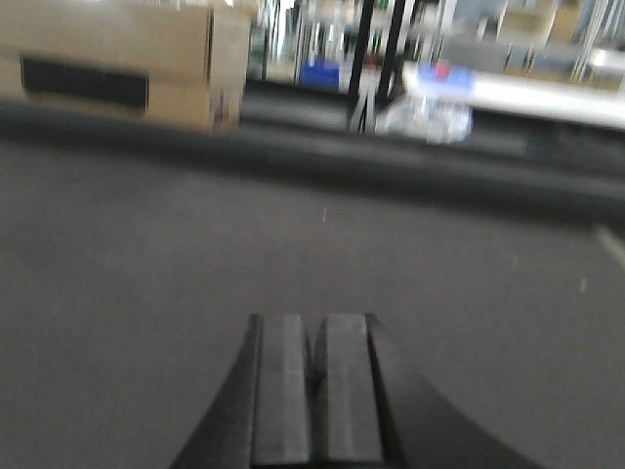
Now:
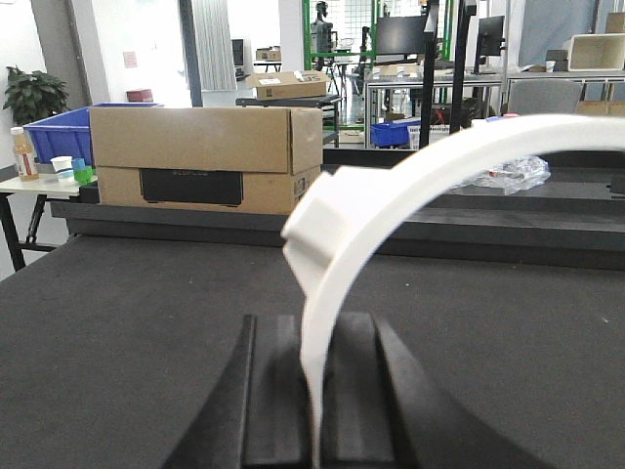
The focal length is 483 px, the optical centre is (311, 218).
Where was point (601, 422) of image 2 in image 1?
[505, 362]
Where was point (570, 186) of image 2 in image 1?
[489, 143]
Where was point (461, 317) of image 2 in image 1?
[376, 252]
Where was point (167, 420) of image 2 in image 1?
[25, 343]
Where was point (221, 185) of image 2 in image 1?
[122, 87]
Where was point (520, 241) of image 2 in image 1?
[441, 183]
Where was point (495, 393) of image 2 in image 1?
[403, 328]
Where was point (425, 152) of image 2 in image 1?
moved
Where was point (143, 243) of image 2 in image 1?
[21, 147]
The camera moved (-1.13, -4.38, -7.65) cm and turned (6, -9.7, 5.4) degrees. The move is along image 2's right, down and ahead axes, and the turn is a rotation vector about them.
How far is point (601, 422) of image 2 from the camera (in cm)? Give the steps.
Match in image 1: (505, 362)
Lens distortion: small
With the camera's turn undone = (505, 362) rotated by (-6, 9.7, -5.4) degrees = (636, 410)
Shift in x = 636 - 601 = 35 px
Pixels from centre = 636 - 311 = 325 px
Depth = (focal length * move right - pixels from centre * move ahead) / shift = (483 * (-1.13) - 325 * (-7.65)) / 35 = (-545.79 - (-2486.25)) / 35 = 1940.46 / 35 = 55.4 cm
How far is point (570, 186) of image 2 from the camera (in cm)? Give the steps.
Match in image 1: (489, 143)
Lens distortion: small
With the camera's turn undone = (489, 143) rotated by (-6, 9.7, -5.4) degrees = (580, 169)
Shift in y = 169 - 186 = -17 px
Pixels from centre = 169 - 218 = -49 px
Depth = (focal length * move down - pixels from centre * move ahead) / shift = (483 * (-4.38) - (-49) * (-7.65)) / (-17) = (-2115.54 - 374.85) / (-17) = -2490.39 / (-17) = 146.5 cm
